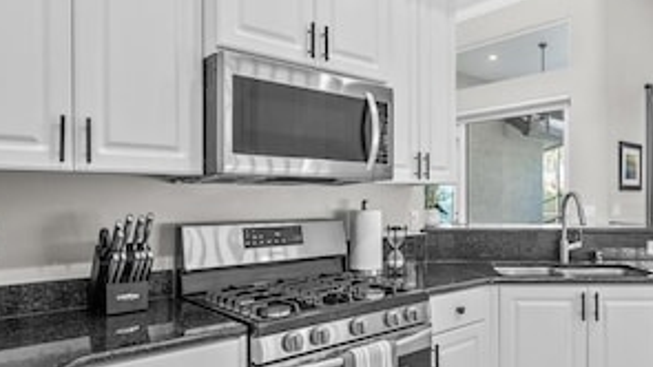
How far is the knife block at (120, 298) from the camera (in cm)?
175.9
